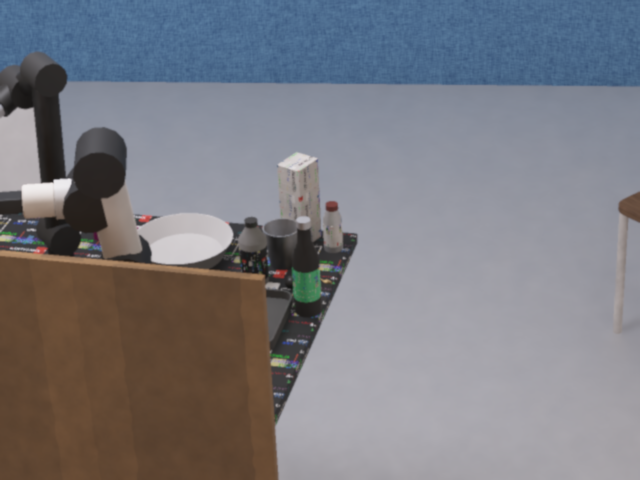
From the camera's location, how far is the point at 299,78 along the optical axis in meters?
6.92

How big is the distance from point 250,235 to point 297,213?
0.633 feet

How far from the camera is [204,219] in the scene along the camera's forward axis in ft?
12.98

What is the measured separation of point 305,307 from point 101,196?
22.04 inches

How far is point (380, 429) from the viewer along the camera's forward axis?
479.6 centimetres

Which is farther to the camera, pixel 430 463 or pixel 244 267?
pixel 430 463

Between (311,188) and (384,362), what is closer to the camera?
(311,188)

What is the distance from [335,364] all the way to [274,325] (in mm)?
1522

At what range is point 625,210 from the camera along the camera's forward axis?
4939mm

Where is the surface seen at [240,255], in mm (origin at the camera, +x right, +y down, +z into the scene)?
(-180, 35, 3717)

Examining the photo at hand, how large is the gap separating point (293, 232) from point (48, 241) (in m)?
0.56

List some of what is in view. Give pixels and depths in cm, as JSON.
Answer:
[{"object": "pan", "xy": [187, 240], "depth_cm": 393.5}]

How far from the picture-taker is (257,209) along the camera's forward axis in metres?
5.98

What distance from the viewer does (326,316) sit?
5339 millimetres

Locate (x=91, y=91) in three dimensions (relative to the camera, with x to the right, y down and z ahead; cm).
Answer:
(-96.7, -62.8, 694.4)

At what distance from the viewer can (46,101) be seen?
356.2 centimetres

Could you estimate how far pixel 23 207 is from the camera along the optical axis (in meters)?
3.35

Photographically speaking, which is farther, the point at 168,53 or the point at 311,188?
the point at 168,53
